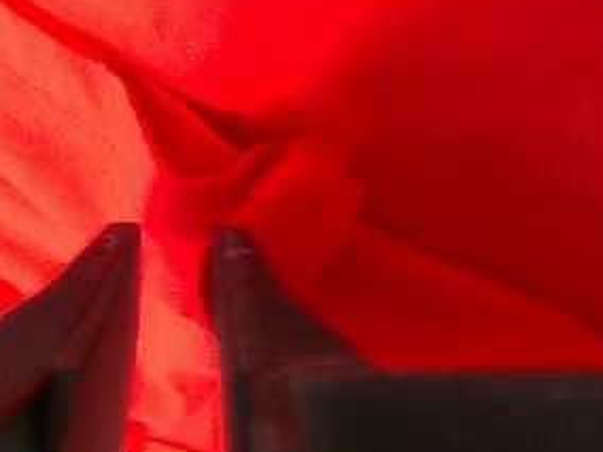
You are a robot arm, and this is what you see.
Q: For this image, determine the depth of the spot at [506, 5].
(A) 21.2 cm (B) 12.9 cm
A: B
Q: which is deeper the spot at [156, 361] or the spot at [43, 7]
(A) the spot at [156, 361] (B) the spot at [43, 7]
A: A
Q: For my depth test, please say which of the spot at [489, 126] and the spot at [500, 289] is the farther object.
(A) the spot at [489, 126] (B) the spot at [500, 289]
A: B
